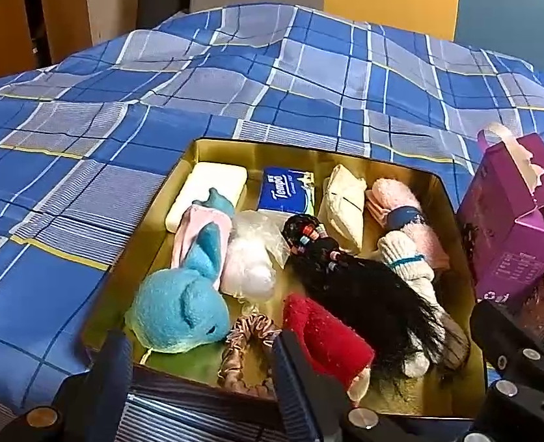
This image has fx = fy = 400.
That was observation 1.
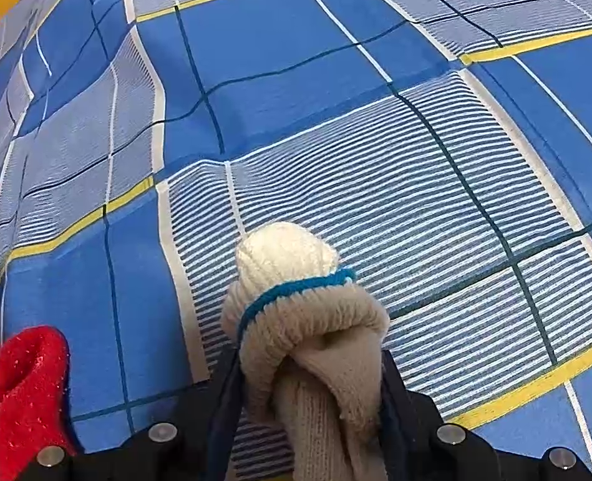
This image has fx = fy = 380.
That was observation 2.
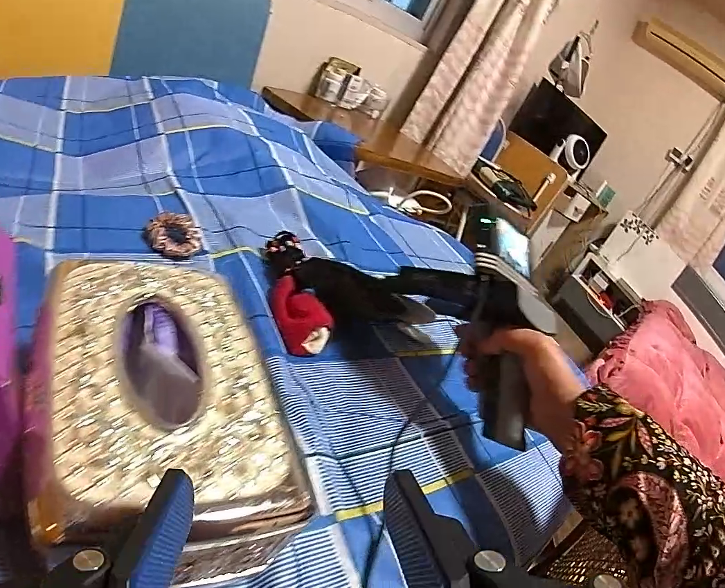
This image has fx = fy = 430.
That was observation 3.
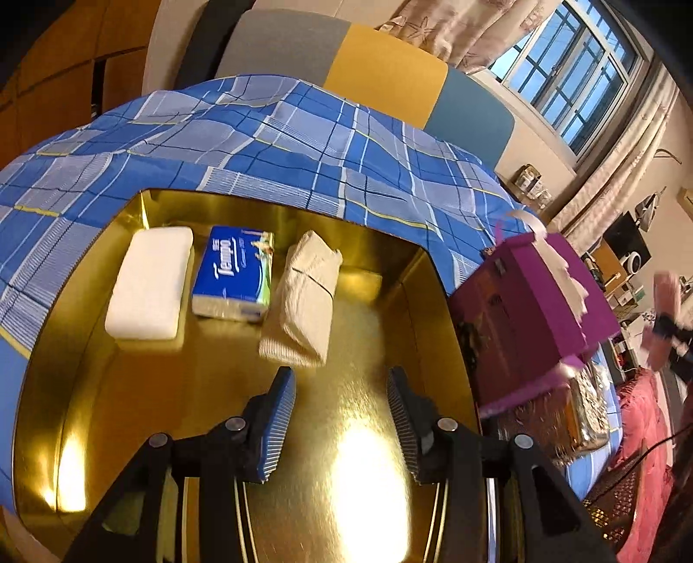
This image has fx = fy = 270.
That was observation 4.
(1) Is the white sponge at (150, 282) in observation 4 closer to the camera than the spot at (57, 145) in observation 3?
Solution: yep
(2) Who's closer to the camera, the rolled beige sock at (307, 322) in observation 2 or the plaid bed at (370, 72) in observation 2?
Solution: the rolled beige sock
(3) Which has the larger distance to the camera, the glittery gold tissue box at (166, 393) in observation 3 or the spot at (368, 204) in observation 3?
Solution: the spot at (368, 204) in observation 3
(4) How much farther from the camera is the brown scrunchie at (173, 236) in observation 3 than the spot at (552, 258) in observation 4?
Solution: 280 mm
